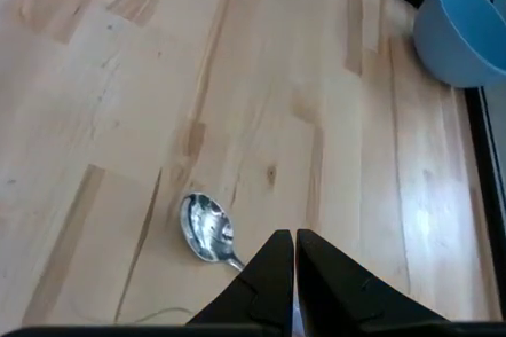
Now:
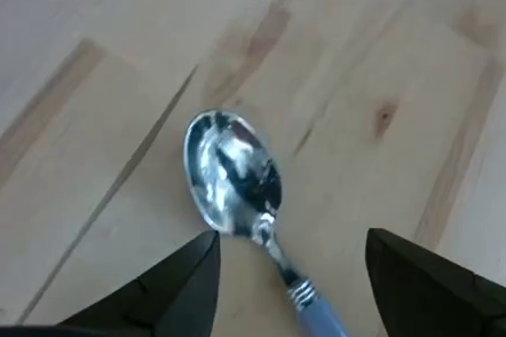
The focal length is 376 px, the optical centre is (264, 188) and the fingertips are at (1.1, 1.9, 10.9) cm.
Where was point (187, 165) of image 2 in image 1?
[186, 231]
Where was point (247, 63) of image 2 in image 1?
[190, 159]
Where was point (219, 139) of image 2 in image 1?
[202, 212]
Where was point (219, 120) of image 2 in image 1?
[201, 201]
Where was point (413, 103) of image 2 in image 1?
[284, 162]
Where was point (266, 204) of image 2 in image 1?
[229, 239]
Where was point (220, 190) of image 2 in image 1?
[206, 240]
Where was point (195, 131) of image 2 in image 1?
[188, 210]
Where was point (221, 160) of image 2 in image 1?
[203, 224]
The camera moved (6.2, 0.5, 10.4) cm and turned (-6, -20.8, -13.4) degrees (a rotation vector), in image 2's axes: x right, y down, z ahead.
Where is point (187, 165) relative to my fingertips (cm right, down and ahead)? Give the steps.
Same point in image 1: (186, 231)
Lens distortion: small
Without the rotation = (186, 231) rotated by (6, 20.8, 13.4) degrees = (320, 188)
Disparity in x = 320 - 187 = 133 px
Pixels from centre = 320 - 264 = 56 px
Depth = (focal length · move right - pixels from centre · move ahead) / disparity = (376 · 6.2 - 56 · 10.4) / 133 = (2331.2 - 582.4) / 133 = 1748.8 / 133 = 13.1 cm
Right of the camera = (x - centre x) · depth / focal length = (187 - 264) · 13.1 / 376 = -2.7 cm
Down from the camera = (y - centre y) · depth / focal length = (165 - 188) · 13.1 / 376 = -0.8 cm
From the fingertips = (right, down, depth) - fingertips = (-2.7, -0.8, 13.1) - (1.1, 1.9, 10.9) = (-3.8, -2.7, 2.2) cm
Would closing now pinch that exact spot? no
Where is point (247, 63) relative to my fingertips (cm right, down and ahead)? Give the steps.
Same point in image 1: (190, 159)
Lens distortion: small
Without the rotation = (190, 159) rotated by (6, 20.8, 13.4) degrees = (340, 118)
Disparity in x = 340 - 247 = 93 px
Pixels from centre = 340 - 264 = 76 px
Depth = (focal length · move right - pixels from centre · move ahead) / disparity = (376 · 6.2 - 76 · 10.4) / 93 = (2331.2 - 790.4) / 93 = 1540.8 / 93 = 16.6 cm
Right of the camera = (x - centre x) · depth / focal length = (247 - 264) · 16.6 / 376 = -0.8 cm
Down from the camera = (y - centre y) · depth / focal length = (63 - 188) · 16.6 / 376 = -5.5 cm
From the fingertips = (right, down, depth) - fingertips = (-0.8, -5.5, 16.6) - (1.1, 1.9, 10.9) = (-1.9, -7.4, 5.7) cm
Would closing now pinch that exact spot? no
